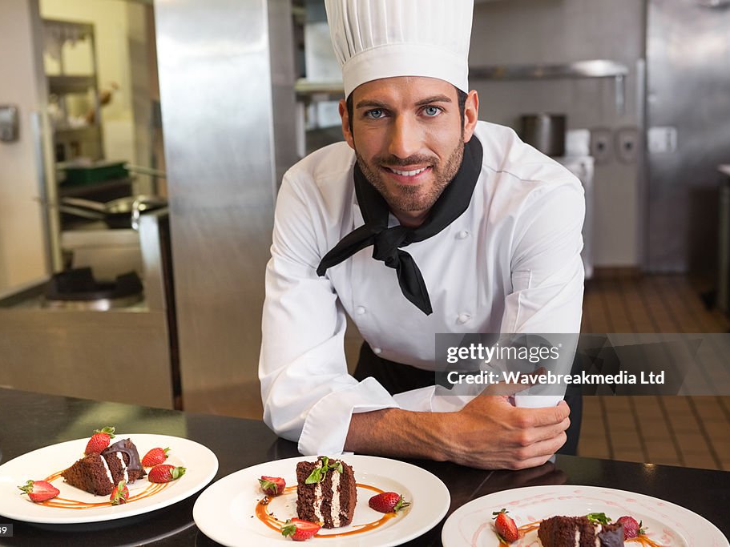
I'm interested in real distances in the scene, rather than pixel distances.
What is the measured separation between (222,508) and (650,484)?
0.66 metres

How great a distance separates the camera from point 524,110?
272 inches

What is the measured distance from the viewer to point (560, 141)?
663cm

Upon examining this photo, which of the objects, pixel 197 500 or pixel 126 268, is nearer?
pixel 197 500

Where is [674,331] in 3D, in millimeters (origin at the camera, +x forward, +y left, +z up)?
(5326, -1863, -352)

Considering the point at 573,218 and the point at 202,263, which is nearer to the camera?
the point at 573,218

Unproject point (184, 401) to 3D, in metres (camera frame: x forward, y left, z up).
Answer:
(3.56, 0.73, -0.52)

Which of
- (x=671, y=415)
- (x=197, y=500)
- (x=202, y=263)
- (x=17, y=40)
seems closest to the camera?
(x=197, y=500)

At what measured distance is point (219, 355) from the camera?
3.46 metres

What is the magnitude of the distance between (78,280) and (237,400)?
33.5 inches

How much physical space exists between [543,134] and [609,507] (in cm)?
554

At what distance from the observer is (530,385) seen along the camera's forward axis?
1650mm

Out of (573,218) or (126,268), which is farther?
(126,268)

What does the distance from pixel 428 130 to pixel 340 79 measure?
2.26 m

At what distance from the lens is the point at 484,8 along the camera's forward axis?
693 cm

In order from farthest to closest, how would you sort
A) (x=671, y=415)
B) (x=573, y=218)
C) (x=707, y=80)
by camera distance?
(x=707, y=80) → (x=671, y=415) → (x=573, y=218)

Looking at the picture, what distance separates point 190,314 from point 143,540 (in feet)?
7.26

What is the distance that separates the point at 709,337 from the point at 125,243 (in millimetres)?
3360

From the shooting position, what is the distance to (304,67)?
4.03m

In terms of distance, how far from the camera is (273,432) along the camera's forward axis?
5.50 feet

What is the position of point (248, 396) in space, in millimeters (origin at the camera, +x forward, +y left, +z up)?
(3503, 466, -488)

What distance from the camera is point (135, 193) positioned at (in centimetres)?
693

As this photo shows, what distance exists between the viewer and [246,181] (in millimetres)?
3286
